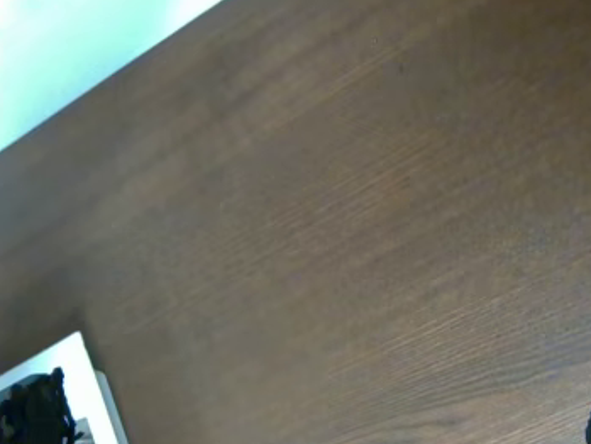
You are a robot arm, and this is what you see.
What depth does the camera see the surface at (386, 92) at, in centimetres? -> 45.1
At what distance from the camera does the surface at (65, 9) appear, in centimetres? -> 46.3
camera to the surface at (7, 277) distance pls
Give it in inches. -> 22.0
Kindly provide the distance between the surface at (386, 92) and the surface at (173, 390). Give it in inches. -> 12.1
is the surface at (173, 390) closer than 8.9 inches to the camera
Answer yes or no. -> no
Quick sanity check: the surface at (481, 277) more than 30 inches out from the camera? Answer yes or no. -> no
